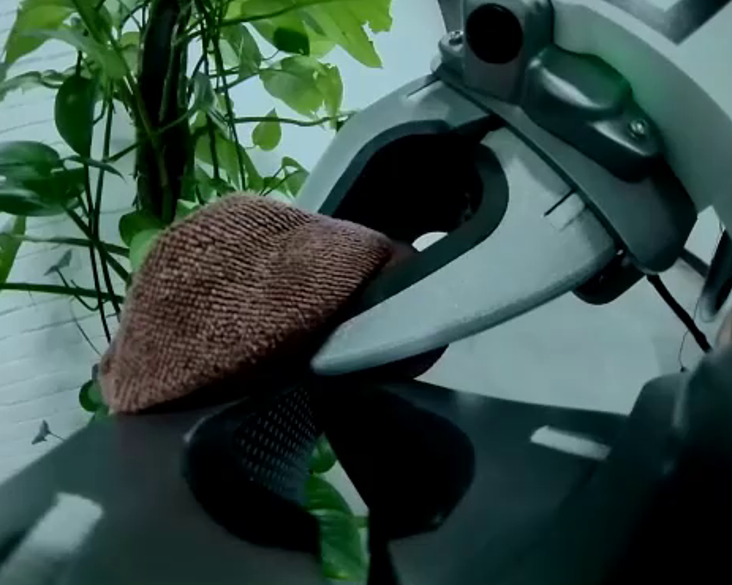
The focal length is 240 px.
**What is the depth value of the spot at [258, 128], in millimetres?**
370 millimetres or so.

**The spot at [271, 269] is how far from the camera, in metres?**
Looks like 0.065 metres.

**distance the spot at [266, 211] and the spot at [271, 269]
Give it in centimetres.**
Roughly 1.8 centimetres.

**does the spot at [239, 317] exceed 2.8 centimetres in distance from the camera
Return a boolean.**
true

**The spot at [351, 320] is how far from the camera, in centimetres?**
8.8 centimetres, roughly.

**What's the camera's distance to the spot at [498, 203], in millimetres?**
It's 77 millimetres away.

